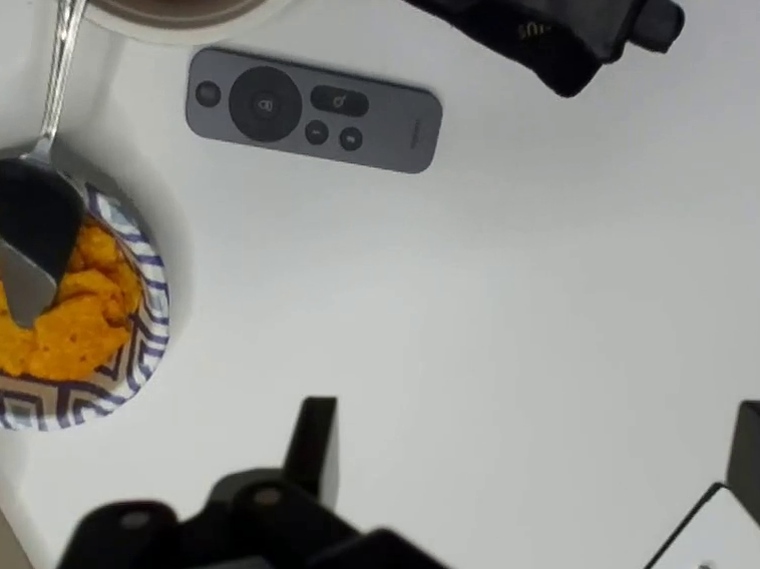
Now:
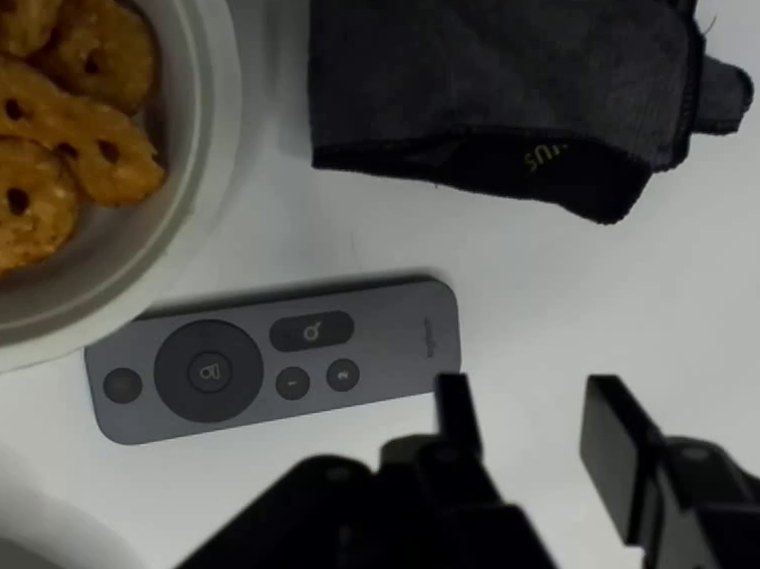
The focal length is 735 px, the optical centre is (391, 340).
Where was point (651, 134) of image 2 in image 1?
[600, 33]
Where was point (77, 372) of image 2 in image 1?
[182, 72]
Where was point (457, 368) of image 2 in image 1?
[429, 162]
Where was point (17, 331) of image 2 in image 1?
[165, 22]
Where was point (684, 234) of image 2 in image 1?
[617, 125]
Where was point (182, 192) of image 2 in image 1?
out of view
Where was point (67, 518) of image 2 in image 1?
[147, 173]
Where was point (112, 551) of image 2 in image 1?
[169, 206]
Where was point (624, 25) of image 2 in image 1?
out of view
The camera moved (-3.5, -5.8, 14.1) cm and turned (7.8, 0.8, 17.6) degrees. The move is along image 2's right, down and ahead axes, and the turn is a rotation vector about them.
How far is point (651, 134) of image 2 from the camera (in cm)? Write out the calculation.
Same point in image 1: (600, 33)
Lens distortion: small
With the camera's turn undone = (600, 33) rotated by (-7.8, -0.8, -17.6) degrees = (497, 100)
Parallax in x = 497 − 651 = -154 px
Pixels from centre = 497 − 391 = 106 px
Depth = (focal length × move right − pixels from centre × move ahead) / parallax = (735 × (-3.5) − 106 × 14.1) / (-154) = (-2572.5 − 1494.6) / (-154) = -4067.1 / (-154) = 26.4 cm
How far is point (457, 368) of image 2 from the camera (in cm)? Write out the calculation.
Same point in image 1: (429, 162)
Lens distortion: small
With the camera's turn undone = (429, 162) rotated by (-7.8, -0.8, -17.6) degrees = (379, 262)
Parallax in y = 262 − 368 = -106 px
Pixels from centre = 262 − 340 = -78 px
Depth = (focal length × move down − pixels from centre × move ahead) / parallax = (735 × (-5.8) − (-78) × 14.1) / (-106) = (-4263 − (-1099.8)) / (-106) = -3163.2 / (-106) = 29.8 cm
